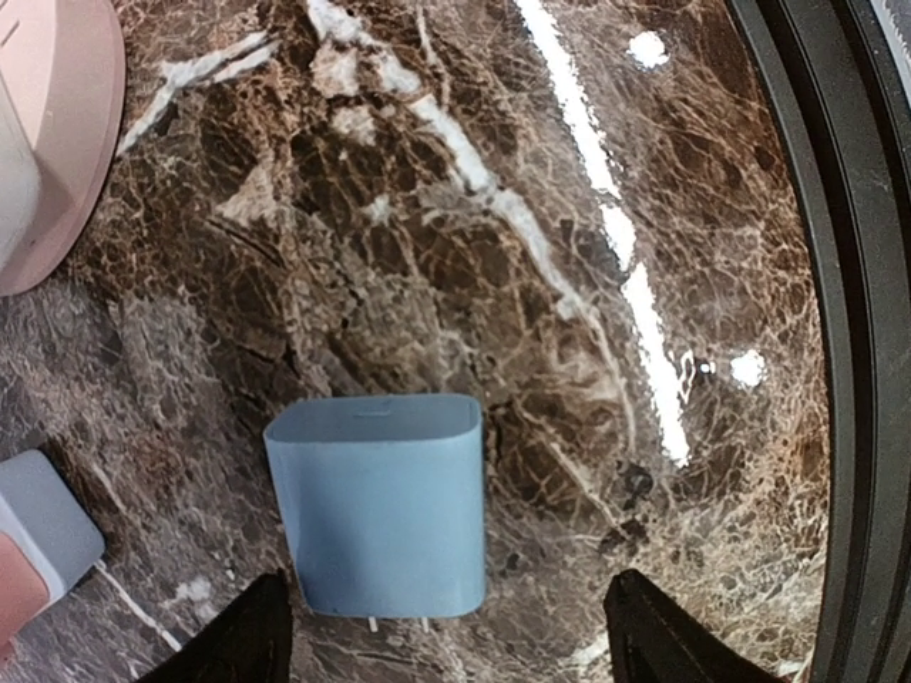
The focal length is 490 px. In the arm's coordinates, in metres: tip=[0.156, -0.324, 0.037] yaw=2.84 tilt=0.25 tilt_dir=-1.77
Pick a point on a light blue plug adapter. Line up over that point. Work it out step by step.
Light blue plug adapter: at (377, 504)
Spot straight below the gripper: (455, 601)
Error right in the image ≈ -0.014 m
Error up in the image ≈ 0.026 m
Image right, in the arm's axes = (cos(yaw), sin(yaw)) = (cos(2.84), sin(2.84)) = (-0.955, 0.297)
Image up, in the arm's axes = (-sin(yaw), cos(yaw)) = (-0.297, -0.955)
Move = error right * image right + error up * image up = -0.014 * (-0.955, 0.297) + 0.026 * (-0.297, -0.955) = (0.006, -0.029) m
New position = tip + move = (0.156, -0.324) + (0.006, -0.029) = (0.162, -0.353) m
Distance to move = sqrt(0.006^2 + (-0.029)^2) = 0.030 m
Lined up before the move (within 0.02 m)? 0.030 >= 0.02, so no
